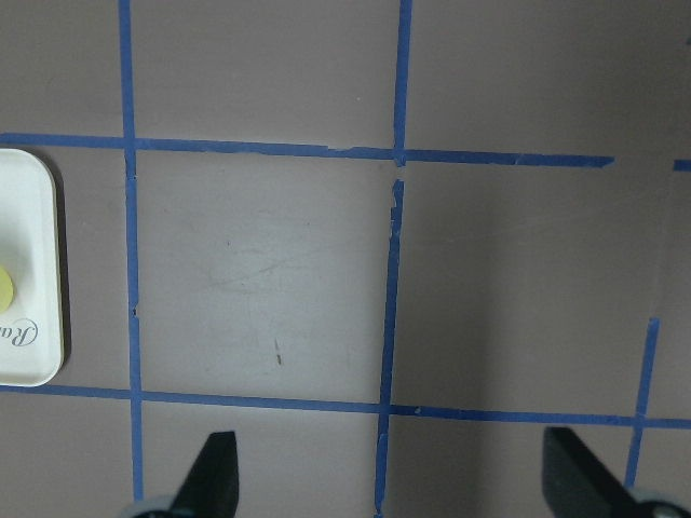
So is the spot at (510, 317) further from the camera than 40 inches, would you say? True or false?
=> False
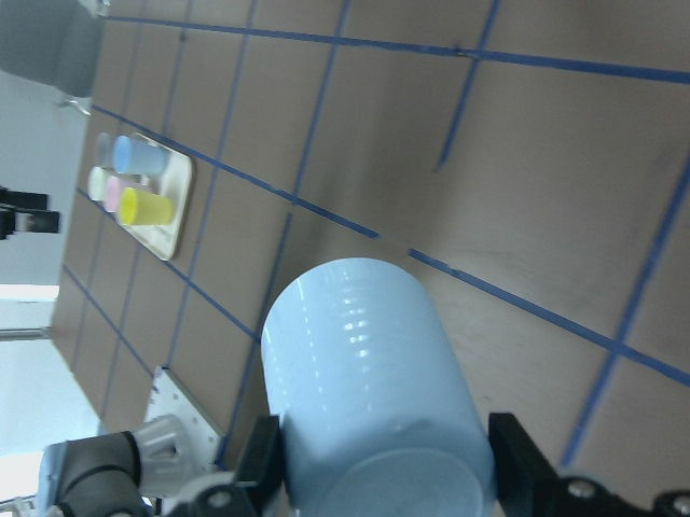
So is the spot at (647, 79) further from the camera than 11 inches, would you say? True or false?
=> True
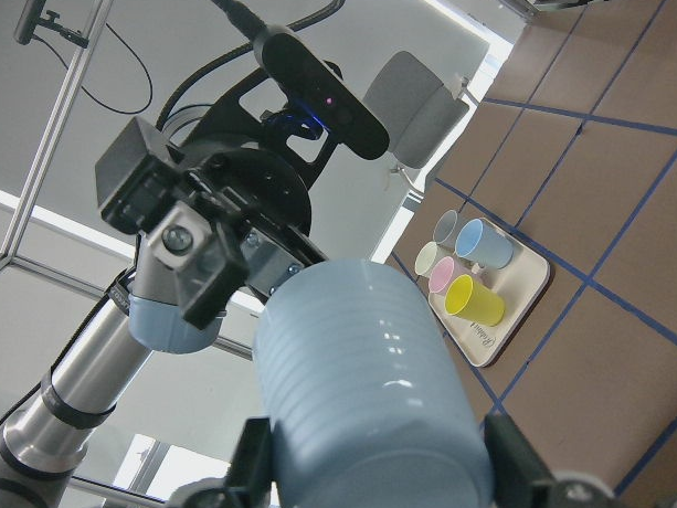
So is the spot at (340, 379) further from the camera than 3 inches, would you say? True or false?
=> True
